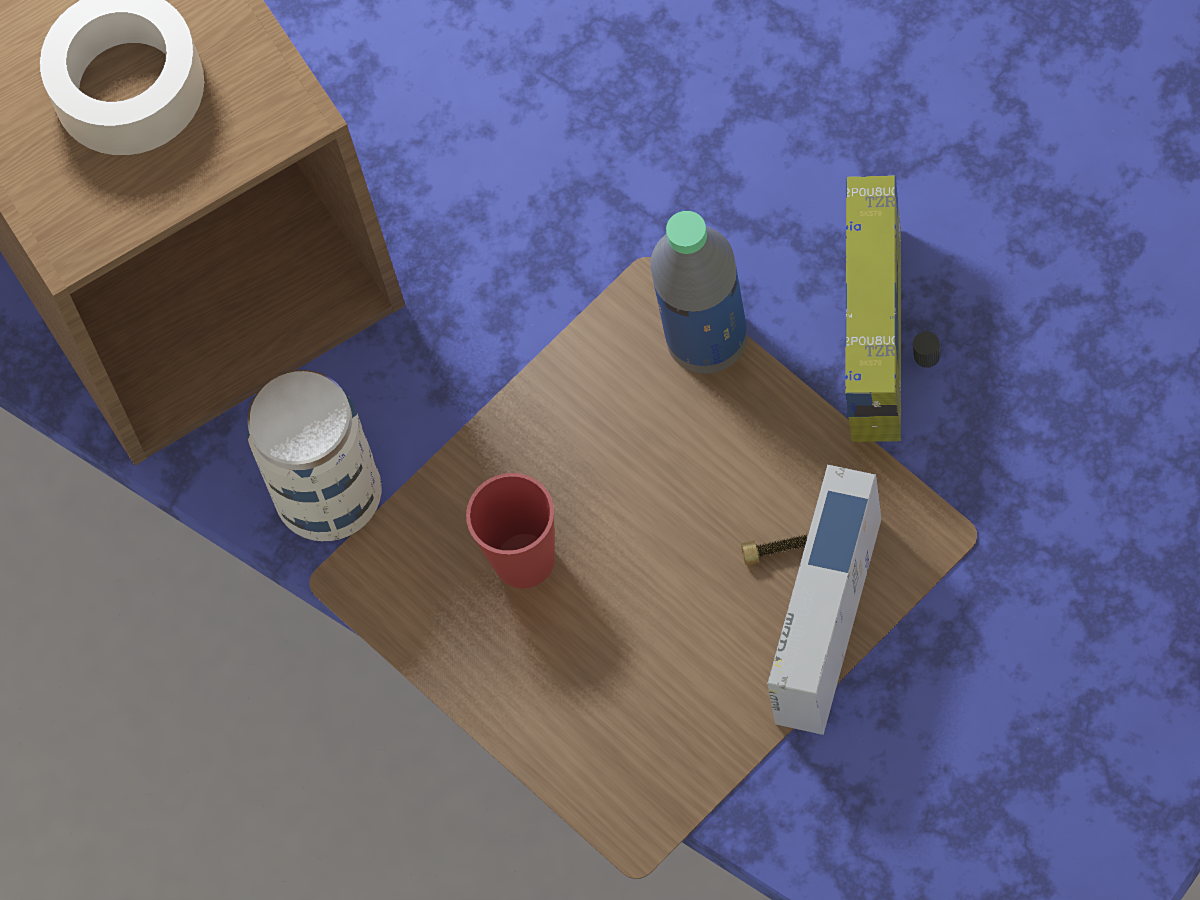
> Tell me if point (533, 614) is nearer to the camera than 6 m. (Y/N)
Y
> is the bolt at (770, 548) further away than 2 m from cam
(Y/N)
Y
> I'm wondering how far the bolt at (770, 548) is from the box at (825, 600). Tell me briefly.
The box at (825, 600) and the bolt at (770, 548) are 0.12 m apart.
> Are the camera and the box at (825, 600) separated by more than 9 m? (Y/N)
N
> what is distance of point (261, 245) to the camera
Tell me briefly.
In camera coordinates, point (261, 245) has a depth of 3.86 m.
